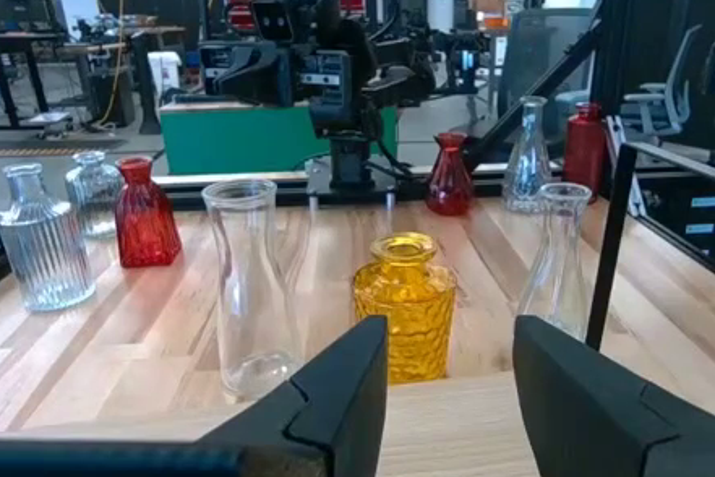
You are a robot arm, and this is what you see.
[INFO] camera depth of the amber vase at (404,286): 34.7 centimeters.
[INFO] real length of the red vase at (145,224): 11.3 centimeters.
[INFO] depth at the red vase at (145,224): 55.6 centimeters.
